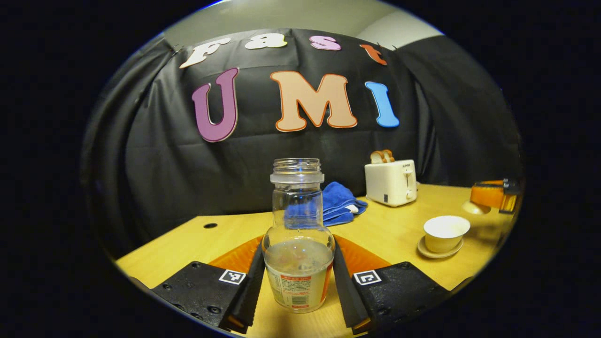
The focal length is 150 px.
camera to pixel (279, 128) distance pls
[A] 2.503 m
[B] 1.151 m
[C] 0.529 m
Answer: C
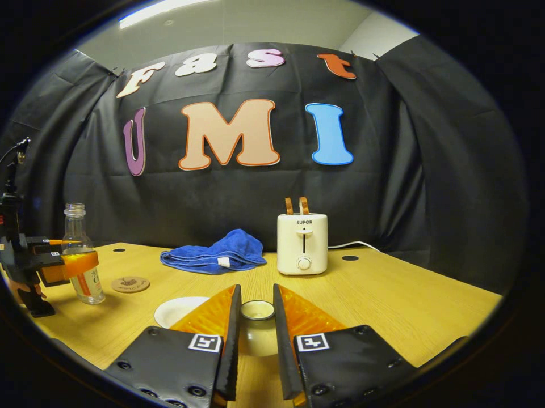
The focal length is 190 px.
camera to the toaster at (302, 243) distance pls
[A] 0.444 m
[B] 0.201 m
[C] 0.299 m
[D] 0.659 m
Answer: A
